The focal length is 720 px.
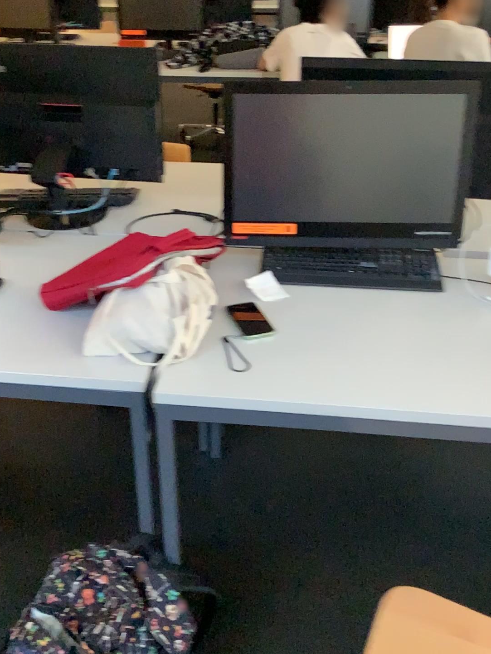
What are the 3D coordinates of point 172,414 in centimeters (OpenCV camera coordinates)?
(-14, 17, 142)

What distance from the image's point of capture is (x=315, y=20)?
3.71m

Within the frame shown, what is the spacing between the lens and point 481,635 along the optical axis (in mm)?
1302

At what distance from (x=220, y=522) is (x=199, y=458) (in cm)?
28

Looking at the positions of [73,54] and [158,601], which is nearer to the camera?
[158,601]

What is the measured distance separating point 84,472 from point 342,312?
41.4 inches

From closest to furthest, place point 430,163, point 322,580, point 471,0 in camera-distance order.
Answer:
point 430,163, point 322,580, point 471,0

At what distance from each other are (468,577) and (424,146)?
1109 millimetres

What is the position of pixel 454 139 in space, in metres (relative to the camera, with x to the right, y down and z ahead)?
(0.51, -0.45, 1.73)

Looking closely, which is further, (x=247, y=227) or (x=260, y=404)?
(x=247, y=227)

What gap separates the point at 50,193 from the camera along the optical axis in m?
2.10

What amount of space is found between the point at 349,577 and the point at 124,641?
62 cm

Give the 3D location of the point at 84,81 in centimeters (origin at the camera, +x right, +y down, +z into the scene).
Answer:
(-47, -71, 205)

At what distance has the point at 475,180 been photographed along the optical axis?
7.09 feet

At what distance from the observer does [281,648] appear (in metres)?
1.74

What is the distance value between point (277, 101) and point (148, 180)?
66 cm

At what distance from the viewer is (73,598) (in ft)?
5.41

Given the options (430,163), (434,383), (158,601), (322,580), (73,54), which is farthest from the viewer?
(73,54)

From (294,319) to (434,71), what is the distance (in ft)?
2.46

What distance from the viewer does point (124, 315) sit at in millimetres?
1478

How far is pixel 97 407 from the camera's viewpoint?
233 centimetres

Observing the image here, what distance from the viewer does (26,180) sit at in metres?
2.17

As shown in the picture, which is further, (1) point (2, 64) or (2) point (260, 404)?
(1) point (2, 64)
